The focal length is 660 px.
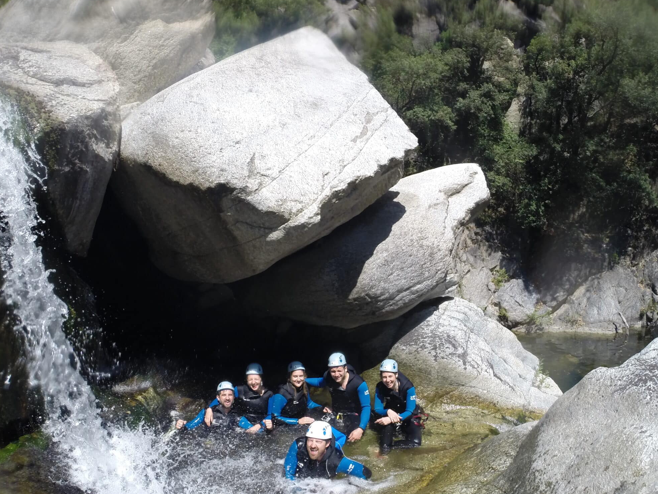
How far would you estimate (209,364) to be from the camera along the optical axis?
8.82m

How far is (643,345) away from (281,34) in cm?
1209

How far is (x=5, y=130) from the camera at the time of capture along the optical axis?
244 inches

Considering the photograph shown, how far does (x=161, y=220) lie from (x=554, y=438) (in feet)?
16.1

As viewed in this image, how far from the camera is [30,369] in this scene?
5892 millimetres

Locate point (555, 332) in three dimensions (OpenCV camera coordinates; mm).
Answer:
(5831, 2204, 17182)

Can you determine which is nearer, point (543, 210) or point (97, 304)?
point (97, 304)

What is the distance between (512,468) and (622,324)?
14.2 meters

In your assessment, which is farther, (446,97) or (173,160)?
(446,97)

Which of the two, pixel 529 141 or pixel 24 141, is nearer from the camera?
pixel 24 141

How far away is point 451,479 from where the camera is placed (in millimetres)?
4896

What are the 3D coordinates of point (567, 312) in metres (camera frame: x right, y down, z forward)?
(6.42, 1.75, 17.95)

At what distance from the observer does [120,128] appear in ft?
23.7

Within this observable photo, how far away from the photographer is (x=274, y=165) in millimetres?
6947

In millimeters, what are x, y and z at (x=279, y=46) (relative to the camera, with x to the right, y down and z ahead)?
(-632, -2537, 8376)

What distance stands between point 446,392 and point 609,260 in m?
12.8

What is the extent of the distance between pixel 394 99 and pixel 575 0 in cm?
1029

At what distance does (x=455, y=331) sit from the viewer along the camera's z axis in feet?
30.0

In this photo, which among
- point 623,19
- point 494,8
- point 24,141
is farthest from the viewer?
point 494,8

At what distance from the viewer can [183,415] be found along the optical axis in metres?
7.54

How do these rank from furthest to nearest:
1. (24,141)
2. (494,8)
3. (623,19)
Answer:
1. (494,8)
2. (623,19)
3. (24,141)

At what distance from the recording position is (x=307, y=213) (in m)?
6.99

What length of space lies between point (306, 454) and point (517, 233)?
15.4 metres
